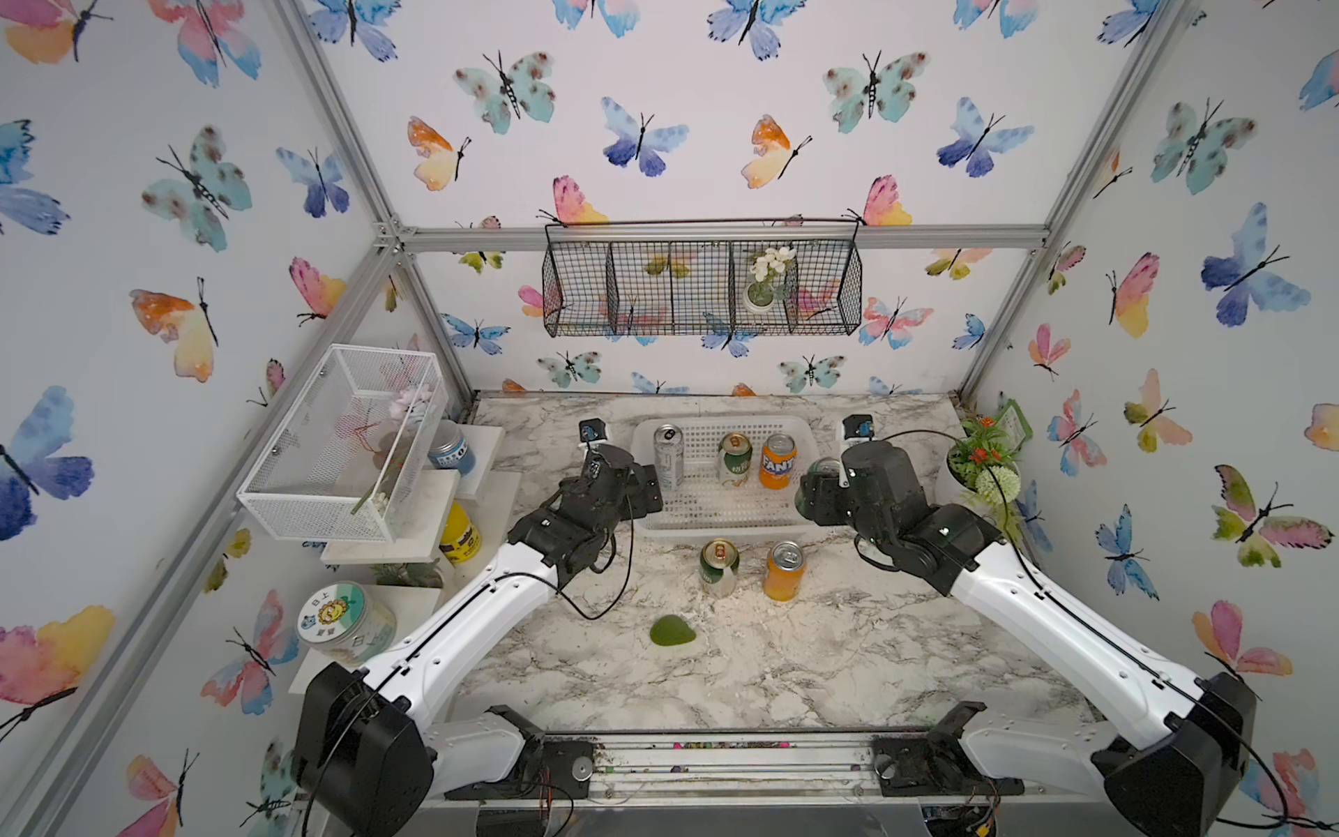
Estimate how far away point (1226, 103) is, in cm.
66.1
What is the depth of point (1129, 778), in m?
0.42
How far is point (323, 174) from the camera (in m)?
0.80
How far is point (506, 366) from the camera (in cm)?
120.6
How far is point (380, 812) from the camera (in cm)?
39.9
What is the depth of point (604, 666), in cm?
84.8
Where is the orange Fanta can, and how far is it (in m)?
(777, 466), 0.992 m
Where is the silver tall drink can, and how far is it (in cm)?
(669, 439), 95.9 cm
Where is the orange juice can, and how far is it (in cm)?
(784, 561), 84.4 cm
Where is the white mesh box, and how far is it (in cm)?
(367, 420), 92.5 cm
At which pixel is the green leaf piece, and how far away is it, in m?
(666, 631), 0.869 m
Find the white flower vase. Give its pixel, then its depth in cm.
(760, 292), 97.2 cm
